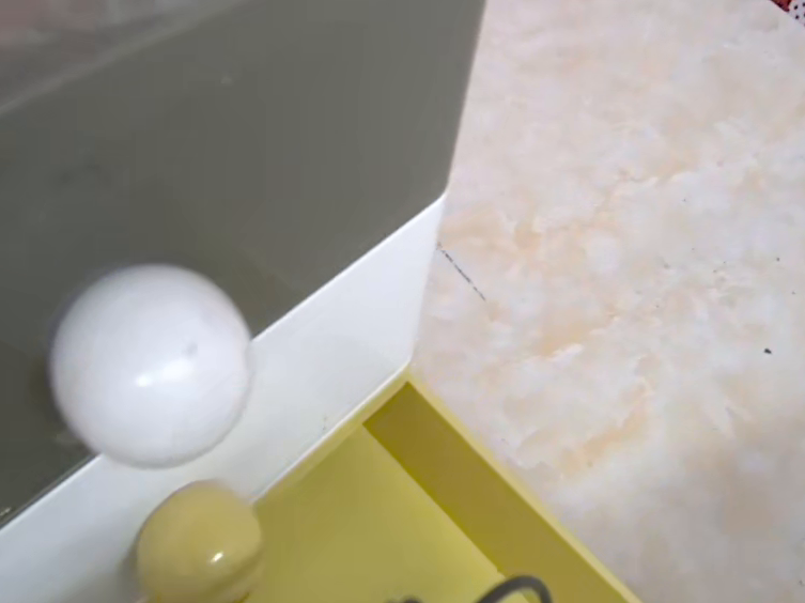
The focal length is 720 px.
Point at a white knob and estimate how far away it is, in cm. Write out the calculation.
Position in the image: (151, 372)
Endpoints: (50, 366), (250, 366)
Size in the image = 250 − 50 = 200 px
Physical size ≈ 2.7 cm
Distance from the camera = focal length × physical size / size in the image = 720 × 2.7 / 200 = 9.7 cm
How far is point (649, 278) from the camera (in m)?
0.373
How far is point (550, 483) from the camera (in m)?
0.305
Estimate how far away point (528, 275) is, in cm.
36.6
